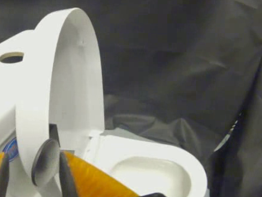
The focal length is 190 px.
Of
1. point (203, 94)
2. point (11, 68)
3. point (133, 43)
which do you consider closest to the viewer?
point (11, 68)

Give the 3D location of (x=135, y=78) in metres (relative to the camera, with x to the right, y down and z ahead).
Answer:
(0.029, -0.124, 1.085)

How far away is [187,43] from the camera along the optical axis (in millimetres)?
968

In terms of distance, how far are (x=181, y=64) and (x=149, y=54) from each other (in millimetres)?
211

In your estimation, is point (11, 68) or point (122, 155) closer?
point (11, 68)

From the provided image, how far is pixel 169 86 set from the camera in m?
1.14

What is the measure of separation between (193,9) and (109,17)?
447 mm

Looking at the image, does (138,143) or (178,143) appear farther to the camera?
(178,143)

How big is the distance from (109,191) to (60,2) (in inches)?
35.05

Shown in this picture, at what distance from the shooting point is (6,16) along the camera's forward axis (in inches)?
28.32

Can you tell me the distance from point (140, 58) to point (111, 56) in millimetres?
158

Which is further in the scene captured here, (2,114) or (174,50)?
(174,50)

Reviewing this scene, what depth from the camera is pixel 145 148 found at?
60.2 centimetres

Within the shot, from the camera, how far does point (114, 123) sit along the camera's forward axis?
131.4 cm

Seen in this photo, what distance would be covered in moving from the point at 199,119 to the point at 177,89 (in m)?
0.31

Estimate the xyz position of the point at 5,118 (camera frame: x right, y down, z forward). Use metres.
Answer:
(-0.136, 0.029, 0.181)

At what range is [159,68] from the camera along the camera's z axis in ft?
3.47

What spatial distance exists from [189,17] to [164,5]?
0.503ft

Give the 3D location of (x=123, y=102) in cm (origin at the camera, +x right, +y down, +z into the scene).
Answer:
(-4.4, 3.1, 120.5)

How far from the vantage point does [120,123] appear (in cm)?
130.8

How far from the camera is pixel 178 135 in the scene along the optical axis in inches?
49.33

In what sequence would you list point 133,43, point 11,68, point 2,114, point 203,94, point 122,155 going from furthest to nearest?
point 203,94, point 133,43, point 122,155, point 11,68, point 2,114

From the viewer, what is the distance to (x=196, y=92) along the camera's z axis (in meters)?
1.16
